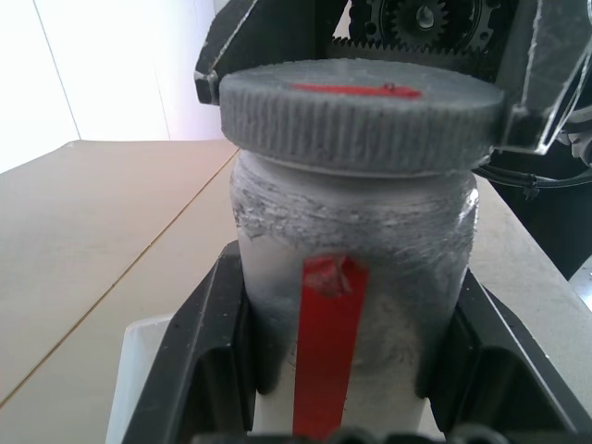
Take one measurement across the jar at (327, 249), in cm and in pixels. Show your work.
True size ≈ 3.9 cm
Endpoints: (240, 249), (470, 249)
Apparent size = 470 - 240 = 230 px
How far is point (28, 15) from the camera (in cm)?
72.0
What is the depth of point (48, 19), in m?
0.764
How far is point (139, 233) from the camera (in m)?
0.421
